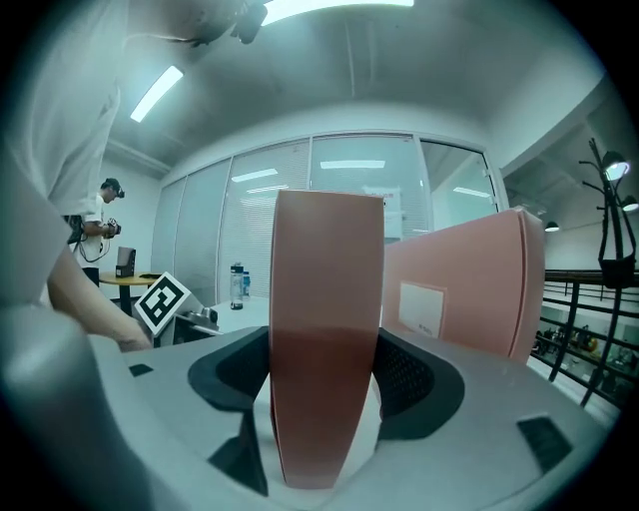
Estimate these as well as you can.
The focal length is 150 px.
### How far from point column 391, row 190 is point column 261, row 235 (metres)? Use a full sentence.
Point column 391, row 190 lies at a distance from point column 261, row 235 of about 1.33 metres.

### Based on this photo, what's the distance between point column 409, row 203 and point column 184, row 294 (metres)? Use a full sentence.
The estimated distance from point column 184, row 294 to point column 409, row 203 is 1.53 metres.

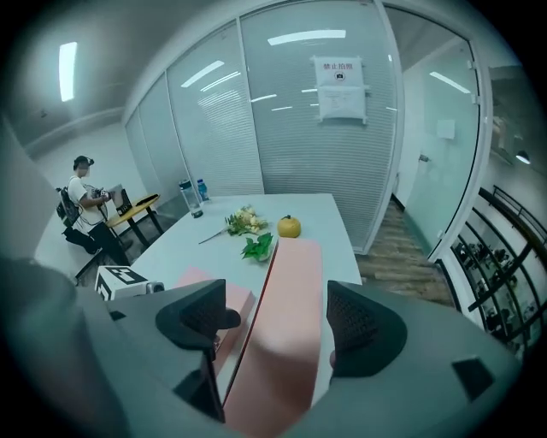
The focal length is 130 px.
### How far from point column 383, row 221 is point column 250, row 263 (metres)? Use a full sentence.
Point column 383, row 221 lies at a distance from point column 250, row 263 of about 2.10 metres.

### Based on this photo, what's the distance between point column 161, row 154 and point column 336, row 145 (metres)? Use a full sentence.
The estimated distance from point column 336, row 145 to point column 161, row 154 is 2.34 metres.

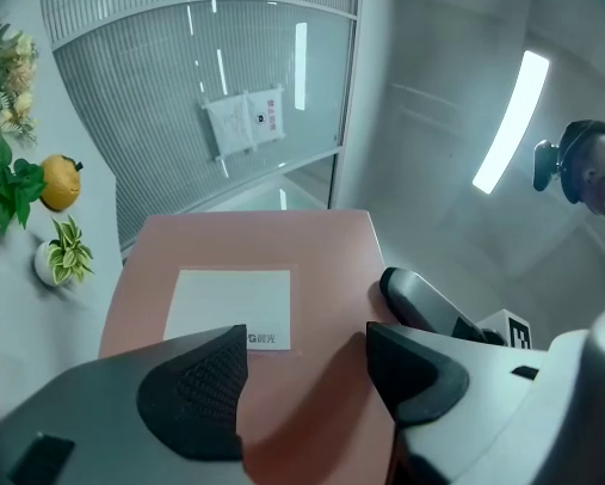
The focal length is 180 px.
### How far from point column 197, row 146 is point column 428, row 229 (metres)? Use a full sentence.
Point column 197, row 146 lies at a distance from point column 428, row 229 of about 2.74 metres.

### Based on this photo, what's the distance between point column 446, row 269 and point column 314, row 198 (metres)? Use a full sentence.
The estimated distance from point column 314, row 198 to point column 446, row 269 is 2.06 metres.

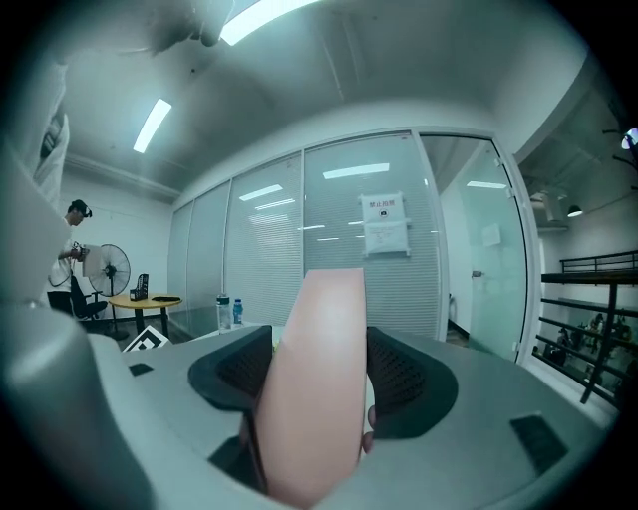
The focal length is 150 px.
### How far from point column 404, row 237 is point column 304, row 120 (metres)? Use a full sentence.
Point column 404, row 237 lies at a distance from point column 304, row 120 of about 1.76 metres.

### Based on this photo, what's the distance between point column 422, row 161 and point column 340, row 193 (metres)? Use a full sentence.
The estimated distance from point column 340, row 193 to point column 422, row 161 is 0.77 metres.

